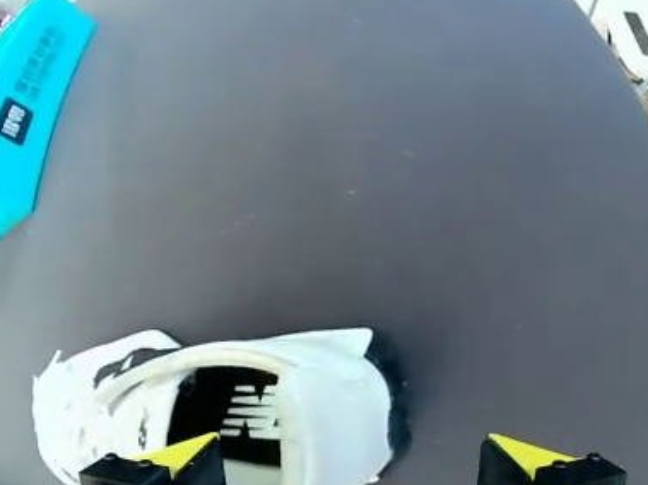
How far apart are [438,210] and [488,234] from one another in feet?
0.115

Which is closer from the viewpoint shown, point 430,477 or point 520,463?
point 520,463

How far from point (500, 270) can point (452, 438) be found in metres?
0.107

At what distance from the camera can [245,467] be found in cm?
16.0

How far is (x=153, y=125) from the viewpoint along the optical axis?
31.3 cm

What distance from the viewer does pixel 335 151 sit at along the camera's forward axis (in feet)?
0.830

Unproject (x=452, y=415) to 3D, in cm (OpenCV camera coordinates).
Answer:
(7.5, 10.0, 18.5)

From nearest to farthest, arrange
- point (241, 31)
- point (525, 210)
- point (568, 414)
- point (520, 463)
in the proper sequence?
point (520, 463) < point (568, 414) < point (525, 210) < point (241, 31)

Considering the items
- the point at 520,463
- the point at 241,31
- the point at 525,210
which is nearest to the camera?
the point at 520,463

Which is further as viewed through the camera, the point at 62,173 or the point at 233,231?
the point at 62,173

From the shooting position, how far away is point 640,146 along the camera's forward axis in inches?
7.90

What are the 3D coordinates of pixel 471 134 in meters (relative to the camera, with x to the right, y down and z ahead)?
(0.101, -0.080, 0.234)

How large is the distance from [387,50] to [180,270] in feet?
0.793

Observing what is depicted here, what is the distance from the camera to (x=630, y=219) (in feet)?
0.621

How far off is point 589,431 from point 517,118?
223mm

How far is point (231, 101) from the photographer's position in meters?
0.294

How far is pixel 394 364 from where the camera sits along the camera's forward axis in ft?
0.664

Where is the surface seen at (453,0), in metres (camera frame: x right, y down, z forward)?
(0.116, -0.243, 0.279)

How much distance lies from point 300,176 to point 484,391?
0.187m

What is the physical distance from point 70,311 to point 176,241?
0.142 meters

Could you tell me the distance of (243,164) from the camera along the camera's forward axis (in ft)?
0.882

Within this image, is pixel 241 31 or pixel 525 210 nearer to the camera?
pixel 525 210

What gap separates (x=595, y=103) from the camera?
21.9 cm
